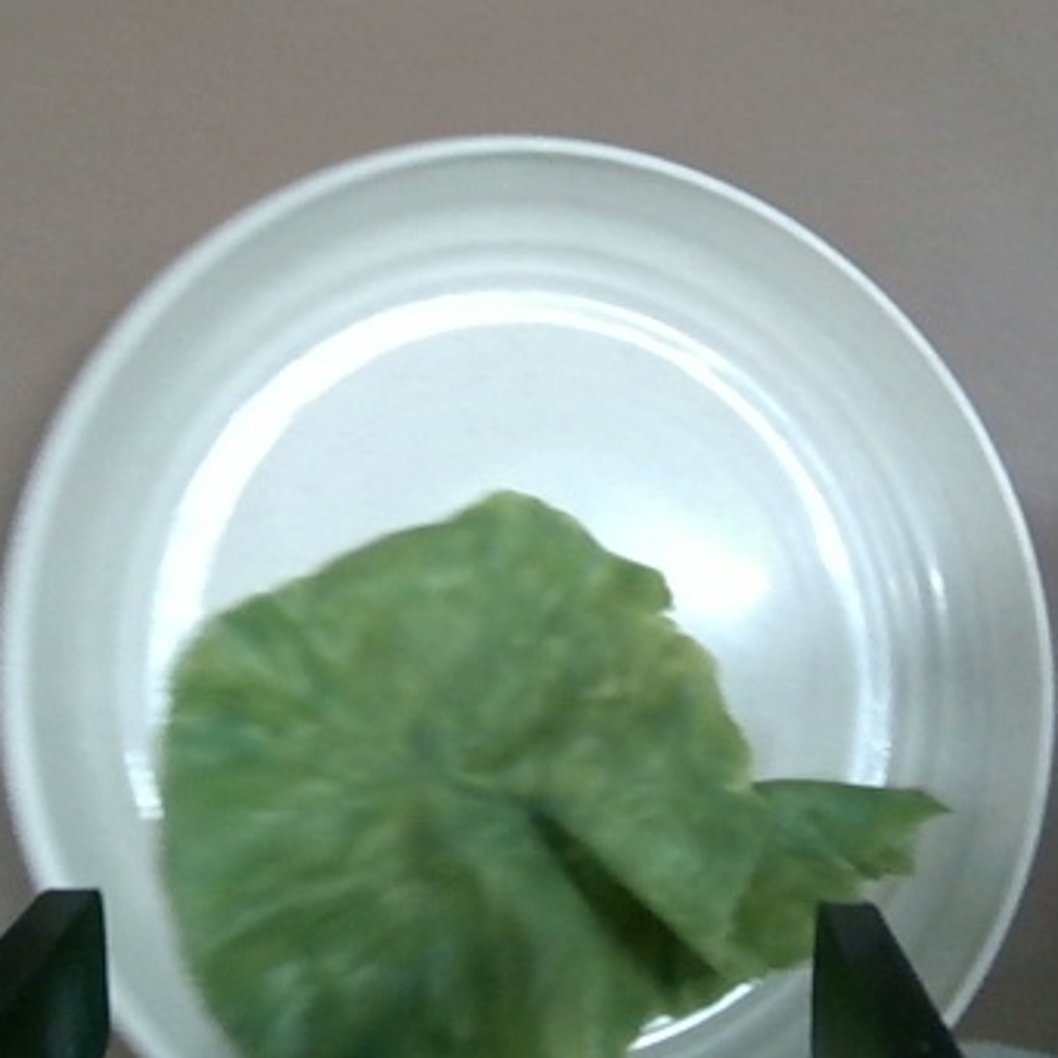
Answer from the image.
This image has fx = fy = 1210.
**How broad is the lettuce near (448, 817), in centimeters? Number only.**
10.7

**Quick one: depth of the beige plate near (470, 302), in centimeters? Number only.**
24.4

